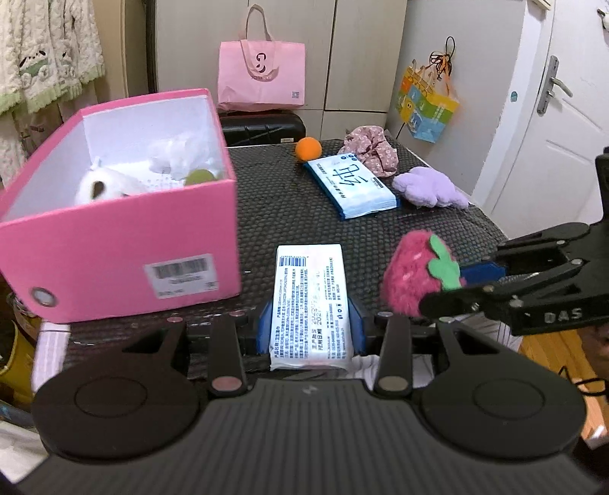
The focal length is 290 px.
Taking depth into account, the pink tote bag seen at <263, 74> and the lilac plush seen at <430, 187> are eight hundred fifteen millimetres apart.
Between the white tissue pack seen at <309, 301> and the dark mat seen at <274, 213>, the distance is one hundred ninety-three millimetres.
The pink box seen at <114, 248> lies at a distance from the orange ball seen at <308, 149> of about three hundred seventeen millimetres.
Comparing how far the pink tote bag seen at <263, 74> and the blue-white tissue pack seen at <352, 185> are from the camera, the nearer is the blue-white tissue pack.
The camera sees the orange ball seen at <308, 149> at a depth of four hundred ten millimetres.
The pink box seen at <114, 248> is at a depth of one hundred fifty-four millimetres.
